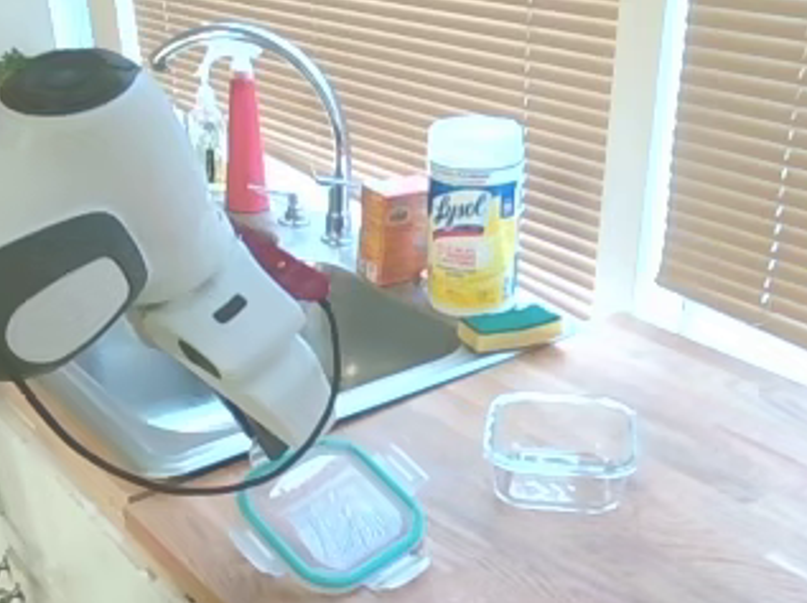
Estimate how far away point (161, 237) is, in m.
0.560
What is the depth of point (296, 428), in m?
0.643
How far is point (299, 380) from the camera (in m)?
0.627
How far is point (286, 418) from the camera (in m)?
0.632
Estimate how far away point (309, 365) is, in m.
0.628
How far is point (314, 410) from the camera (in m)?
0.646
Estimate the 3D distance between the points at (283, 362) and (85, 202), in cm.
15.4
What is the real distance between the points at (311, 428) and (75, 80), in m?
0.248
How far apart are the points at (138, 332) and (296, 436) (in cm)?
11.7
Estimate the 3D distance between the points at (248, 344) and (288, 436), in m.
0.072
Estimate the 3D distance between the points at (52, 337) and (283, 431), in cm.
16.1
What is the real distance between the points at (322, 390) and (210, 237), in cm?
11.8
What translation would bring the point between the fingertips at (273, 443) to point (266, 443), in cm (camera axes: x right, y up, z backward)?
-0.2, 0.0, 2.4
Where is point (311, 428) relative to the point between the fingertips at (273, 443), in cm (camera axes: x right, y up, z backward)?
4.8, 1.1, 14.5
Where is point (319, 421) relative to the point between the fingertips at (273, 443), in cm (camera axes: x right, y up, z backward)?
5.2, 1.6, 14.4
